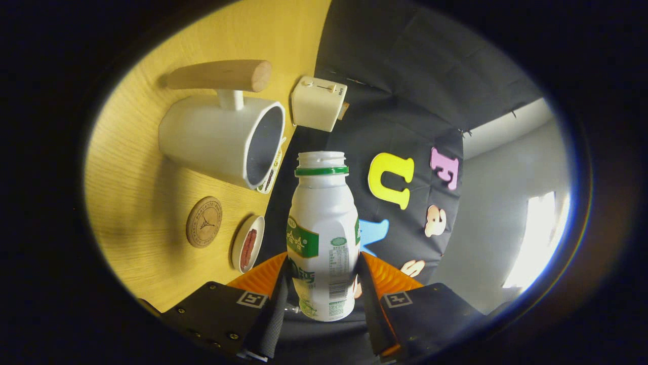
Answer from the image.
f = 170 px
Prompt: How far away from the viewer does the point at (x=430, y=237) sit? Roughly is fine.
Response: ~1008 mm

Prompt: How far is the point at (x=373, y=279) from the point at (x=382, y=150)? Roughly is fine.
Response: ~1007 mm

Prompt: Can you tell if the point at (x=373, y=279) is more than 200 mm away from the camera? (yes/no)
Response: no

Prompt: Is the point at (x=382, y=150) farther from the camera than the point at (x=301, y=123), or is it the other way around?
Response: the point at (x=382, y=150)

